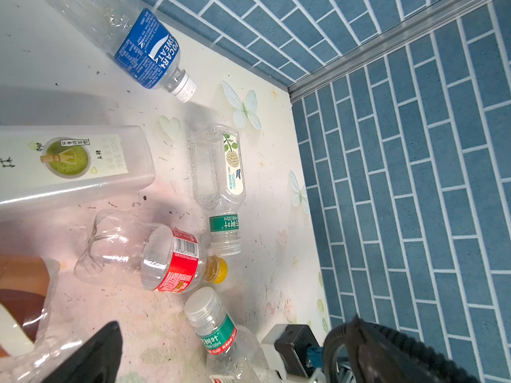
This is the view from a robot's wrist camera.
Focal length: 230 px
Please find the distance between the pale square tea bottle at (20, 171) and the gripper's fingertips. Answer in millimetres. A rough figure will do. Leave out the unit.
166
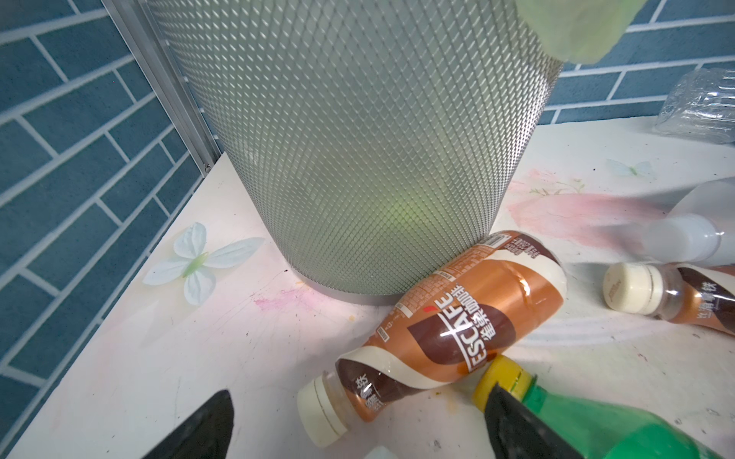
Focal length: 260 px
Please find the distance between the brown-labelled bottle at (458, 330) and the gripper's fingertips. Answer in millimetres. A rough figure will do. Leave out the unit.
68
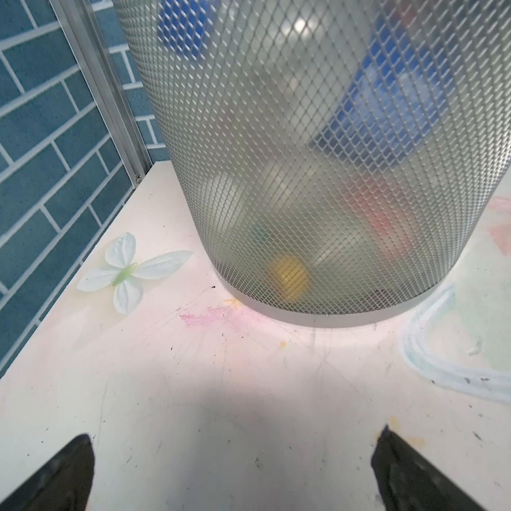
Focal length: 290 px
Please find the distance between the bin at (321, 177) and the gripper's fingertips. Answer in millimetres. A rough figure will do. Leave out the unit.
101
